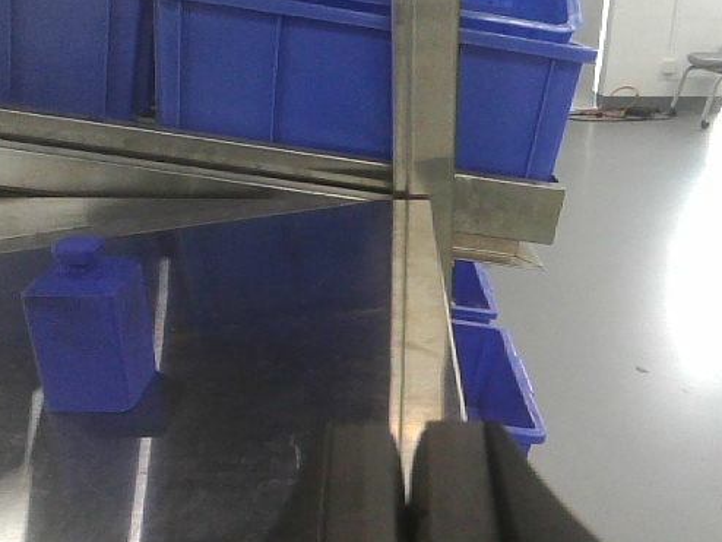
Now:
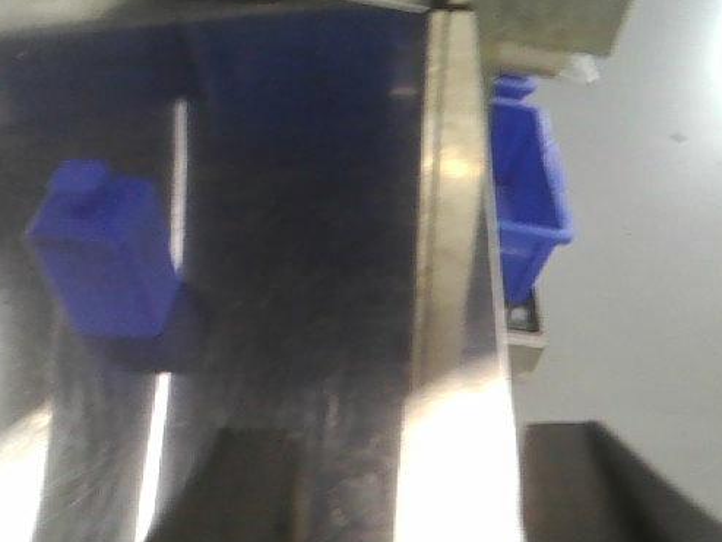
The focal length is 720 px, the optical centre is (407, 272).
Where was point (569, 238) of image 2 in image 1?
[542, 437]
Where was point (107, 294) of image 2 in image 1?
[86, 360]
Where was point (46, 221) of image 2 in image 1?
[40, 281]
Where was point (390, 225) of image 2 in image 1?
[358, 329]
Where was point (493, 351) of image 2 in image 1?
[456, 410]
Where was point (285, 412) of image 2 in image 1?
[252, 460]
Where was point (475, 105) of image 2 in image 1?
[435, 253]
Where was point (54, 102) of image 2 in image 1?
hidden
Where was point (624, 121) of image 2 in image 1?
[591, 357]
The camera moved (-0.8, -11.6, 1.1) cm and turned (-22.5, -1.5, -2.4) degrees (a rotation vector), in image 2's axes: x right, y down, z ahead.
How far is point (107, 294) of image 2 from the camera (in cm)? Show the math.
Match in image 1: (86, 360)
Lens distortion: small
Without the rotation = (86, 360) rotated by (22.5, 1.5, 2.4) degrees = (101, 59)
Parallax in y = 59 - 294 = -235 px
Pixels from centre = 59 - 272 = -213 px
Depth = (focal length * move down - pixels from centre * move ahead) / parallax = (720 * (-11.6) - (-213) * 1.1) / (-235) = (-8352 - (-234.3)) / (-235) = -8117.7 / (-235) = 34.5 cm
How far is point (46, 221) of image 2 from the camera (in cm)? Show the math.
Match in image 1: (40, 281)
Lens distortion: small
Without the rotation = (40, 281) rotated by (22.5, 1.5, 2.4) degrees = (41, -31)
Parallax in y = -31 - 221 = -252 px
Pixels from centre = -31 - 272 = -303 px
Depth = (focal length * move down - pixels from centre * move ahead) / parallax = (720 * (-11.6) - (-303) * 1.1) / (-252) = (-8352 - (-333.3)) / (-252) = -8018.7 / (-252) = 31.8 cm
